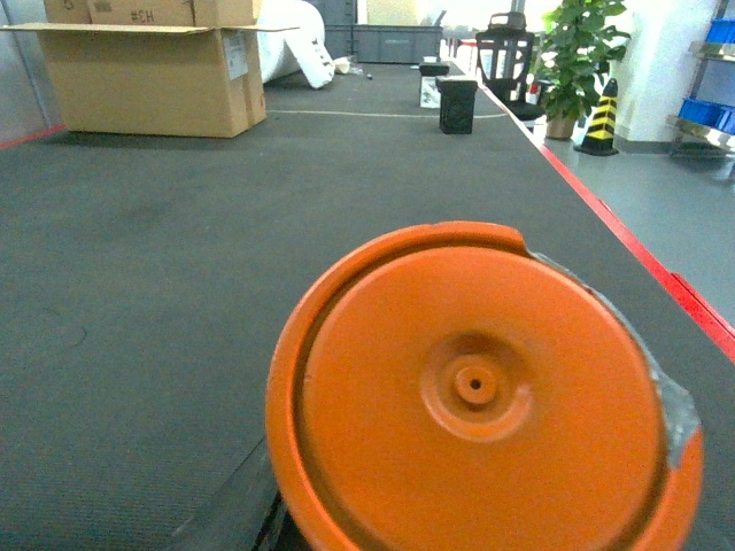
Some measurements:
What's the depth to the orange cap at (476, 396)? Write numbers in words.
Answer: seven centimetres
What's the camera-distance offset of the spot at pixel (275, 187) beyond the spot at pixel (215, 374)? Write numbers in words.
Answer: forty-five centimetres
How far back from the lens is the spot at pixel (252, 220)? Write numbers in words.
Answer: seventy-four centimetres
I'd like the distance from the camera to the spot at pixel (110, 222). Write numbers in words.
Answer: seventy-two centimetres
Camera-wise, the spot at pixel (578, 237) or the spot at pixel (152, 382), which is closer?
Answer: the spot at pixel (152, 382)
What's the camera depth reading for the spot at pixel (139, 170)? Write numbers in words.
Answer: ninety-five centimetres
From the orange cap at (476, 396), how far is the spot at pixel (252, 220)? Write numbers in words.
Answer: seventy-one centimetres
